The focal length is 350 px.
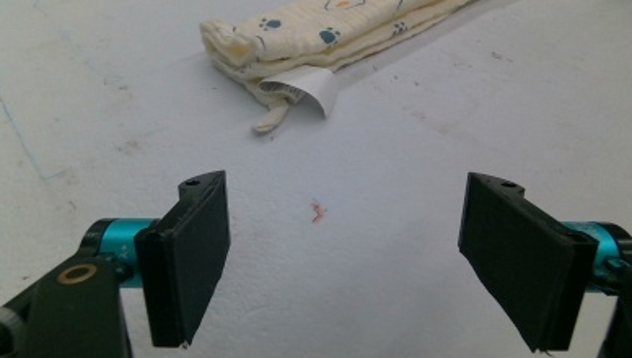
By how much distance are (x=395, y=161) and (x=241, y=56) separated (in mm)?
107

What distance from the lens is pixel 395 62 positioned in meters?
0.248

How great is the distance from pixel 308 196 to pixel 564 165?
0.462 ft

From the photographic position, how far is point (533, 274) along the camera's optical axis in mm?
75

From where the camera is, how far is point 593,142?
0.204 metres

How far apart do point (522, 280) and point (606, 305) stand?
0.092m

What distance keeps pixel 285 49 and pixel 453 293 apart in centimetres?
15.2

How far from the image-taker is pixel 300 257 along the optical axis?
151 mm

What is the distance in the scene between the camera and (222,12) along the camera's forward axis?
0.947ft

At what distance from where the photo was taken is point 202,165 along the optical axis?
0.182m

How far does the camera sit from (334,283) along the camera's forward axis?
0.145 metres

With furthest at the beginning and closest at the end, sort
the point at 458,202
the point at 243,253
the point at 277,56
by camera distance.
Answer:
1. the point at 277,56
2. the point at 458,202
3. the point at 243,253

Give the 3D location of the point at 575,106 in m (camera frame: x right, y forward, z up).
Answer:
(0.165, 0.225, 0.046)

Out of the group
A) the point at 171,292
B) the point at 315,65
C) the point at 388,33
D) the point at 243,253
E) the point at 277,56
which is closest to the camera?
the point at 171,292

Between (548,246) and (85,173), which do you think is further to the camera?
(85,173)

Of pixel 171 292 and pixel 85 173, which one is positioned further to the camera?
pixel 85 173

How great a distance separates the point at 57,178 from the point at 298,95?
0.133m

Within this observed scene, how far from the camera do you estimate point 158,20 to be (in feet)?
0.907

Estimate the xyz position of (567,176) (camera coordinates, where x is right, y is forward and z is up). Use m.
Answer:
(0.132, 0.187, 0.001)

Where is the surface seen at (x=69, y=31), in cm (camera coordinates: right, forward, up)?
(-18.6, 26.1, 11.1)

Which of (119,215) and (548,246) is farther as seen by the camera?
(119,215)

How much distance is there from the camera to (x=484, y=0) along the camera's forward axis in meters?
0.318

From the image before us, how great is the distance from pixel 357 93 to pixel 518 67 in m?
0.123
